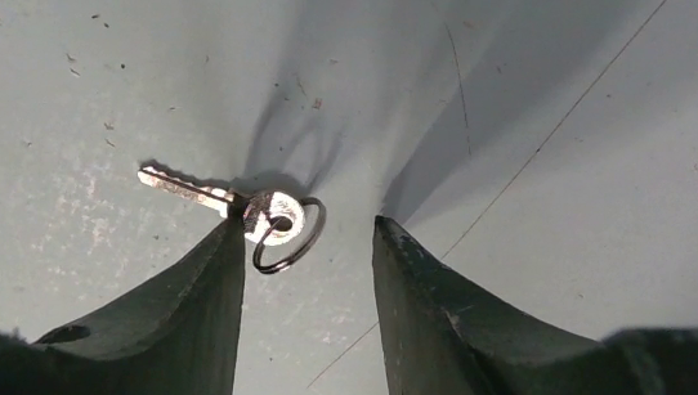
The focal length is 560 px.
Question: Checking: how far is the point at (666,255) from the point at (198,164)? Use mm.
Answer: Approximately 132 millimeters.

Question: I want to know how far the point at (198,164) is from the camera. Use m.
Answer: Approximately 0.136 meters.

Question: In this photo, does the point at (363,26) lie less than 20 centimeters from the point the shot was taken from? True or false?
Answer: True.

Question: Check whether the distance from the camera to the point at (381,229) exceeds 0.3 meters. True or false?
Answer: False.

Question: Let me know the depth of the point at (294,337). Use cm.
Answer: Approximately 17.9 centimeters.

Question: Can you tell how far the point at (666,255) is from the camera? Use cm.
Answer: Approximately 16.3 centimeters.

